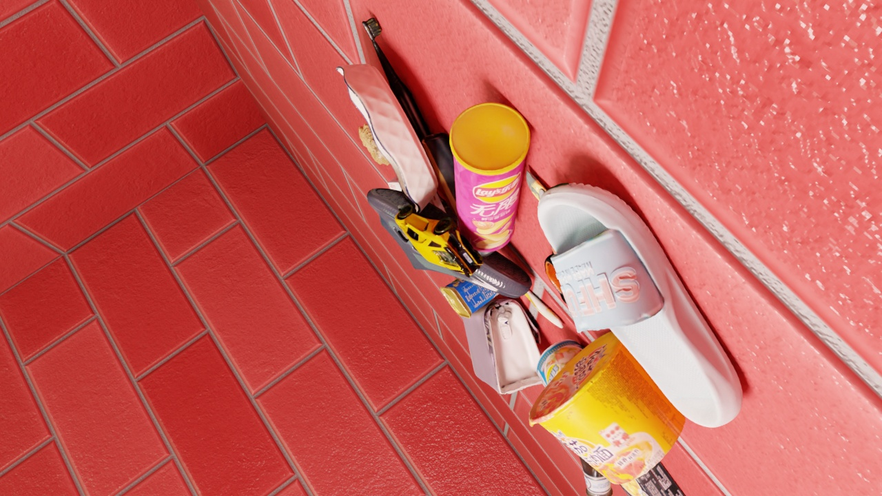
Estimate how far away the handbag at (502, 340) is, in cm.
105.7
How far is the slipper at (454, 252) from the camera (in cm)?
86.9
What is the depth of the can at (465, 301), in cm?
100.9
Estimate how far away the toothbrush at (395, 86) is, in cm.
80.0
